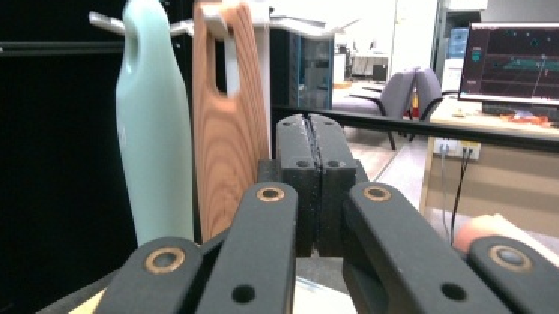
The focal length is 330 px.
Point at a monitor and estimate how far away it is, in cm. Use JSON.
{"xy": [532, 59], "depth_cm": 140.8}
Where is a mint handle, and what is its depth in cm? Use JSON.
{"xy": [154, 125], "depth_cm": 11.3}
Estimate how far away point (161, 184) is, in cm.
11.7
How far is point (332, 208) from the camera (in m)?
0.084
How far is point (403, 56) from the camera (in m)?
4.837
